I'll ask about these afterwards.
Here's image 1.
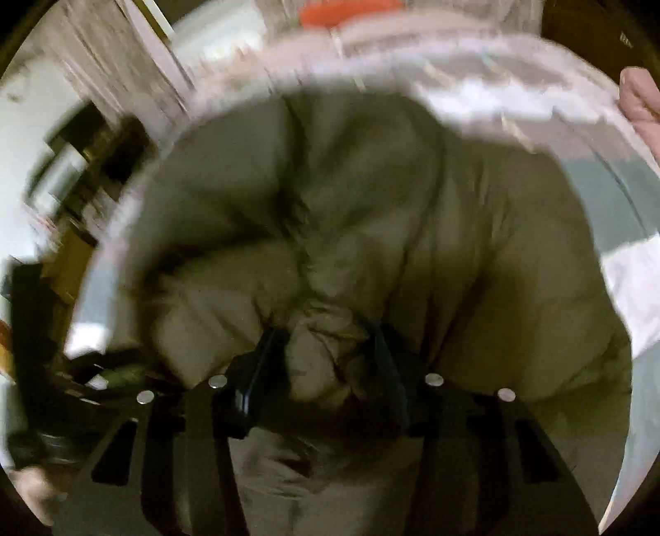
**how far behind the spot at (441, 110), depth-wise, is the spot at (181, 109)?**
29.6 inches

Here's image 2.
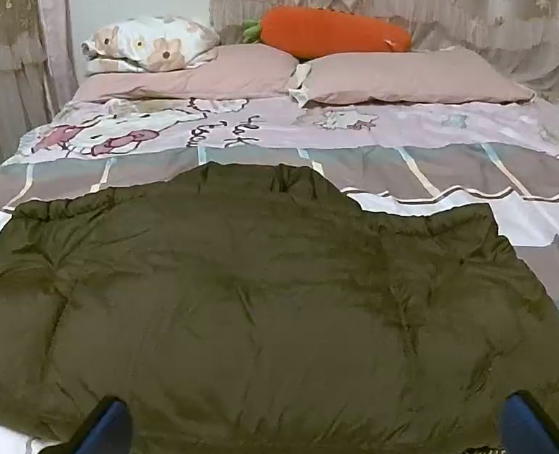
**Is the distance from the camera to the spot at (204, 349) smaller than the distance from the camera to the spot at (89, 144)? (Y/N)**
Y

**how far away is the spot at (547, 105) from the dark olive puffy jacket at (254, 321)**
51.0 inches

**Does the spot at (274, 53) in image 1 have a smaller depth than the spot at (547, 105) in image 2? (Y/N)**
Y

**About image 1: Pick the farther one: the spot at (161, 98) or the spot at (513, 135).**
the spot at (161, 98)

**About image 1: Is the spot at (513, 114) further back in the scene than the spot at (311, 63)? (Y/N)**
N

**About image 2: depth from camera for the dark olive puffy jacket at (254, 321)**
12.2 inches

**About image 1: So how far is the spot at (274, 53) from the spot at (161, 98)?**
31.3 inches

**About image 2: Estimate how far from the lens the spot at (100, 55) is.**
46.7 inches

